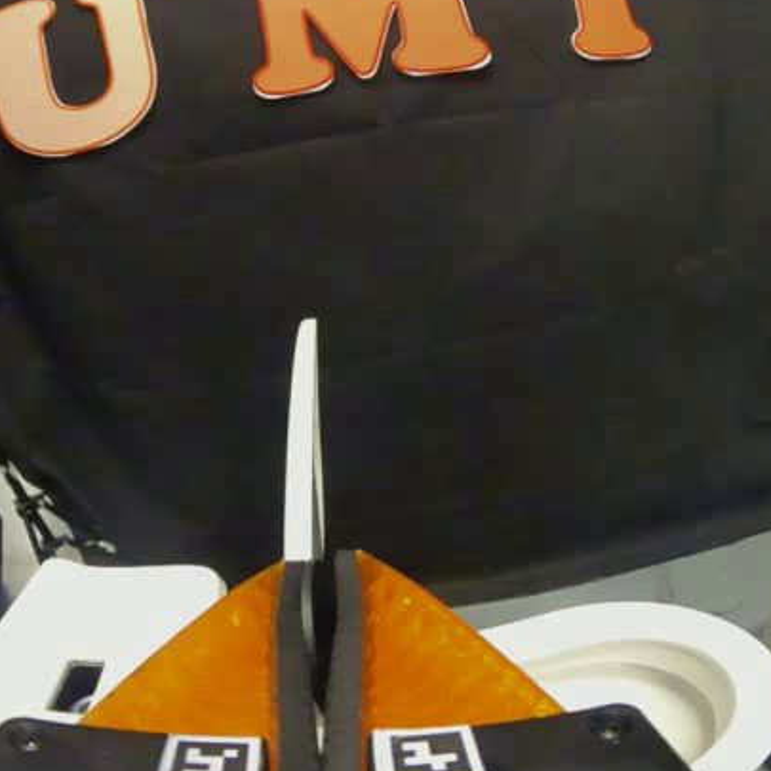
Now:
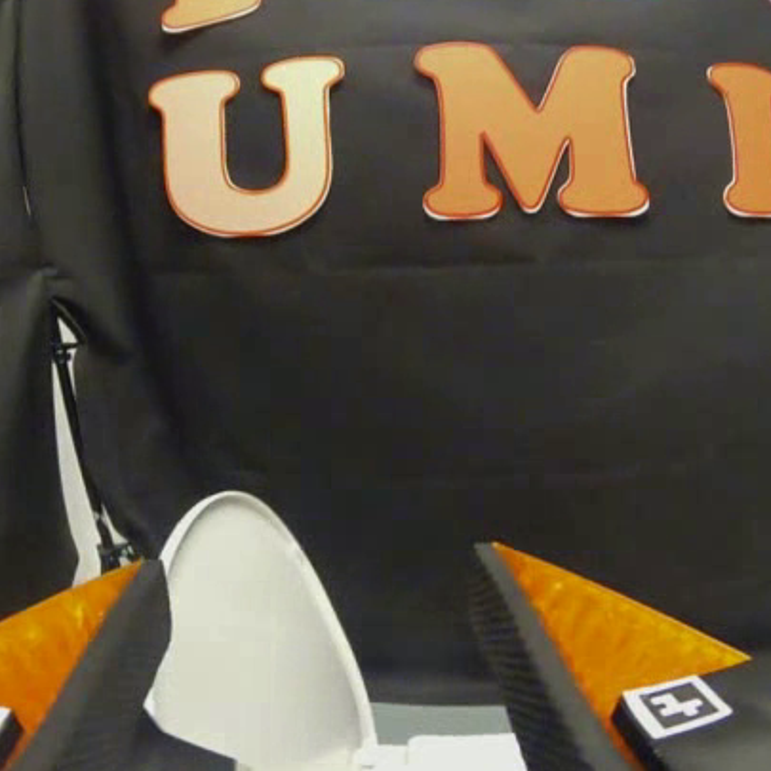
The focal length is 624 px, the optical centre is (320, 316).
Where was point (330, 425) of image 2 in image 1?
[205, 331]
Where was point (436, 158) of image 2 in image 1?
[260, 41]
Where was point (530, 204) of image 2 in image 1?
[364, 70]
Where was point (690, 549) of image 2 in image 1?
[609, 410]
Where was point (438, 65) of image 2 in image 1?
out of view
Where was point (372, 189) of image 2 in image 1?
[200, 82]
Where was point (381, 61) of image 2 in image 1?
out of view
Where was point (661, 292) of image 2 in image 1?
[519, 147]
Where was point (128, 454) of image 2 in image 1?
[18, 399]
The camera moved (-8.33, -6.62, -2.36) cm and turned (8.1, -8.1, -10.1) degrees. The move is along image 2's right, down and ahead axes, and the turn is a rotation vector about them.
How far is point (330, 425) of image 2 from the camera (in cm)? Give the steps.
Match in image 1: (205, 331)
Lens distortion: too large to triangulate
Depth: about 112.3 cm
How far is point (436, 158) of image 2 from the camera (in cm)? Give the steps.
Match in image 1: (260, 41)
Lens distortion: too large to triangulate
Depth: about 102.1 cm
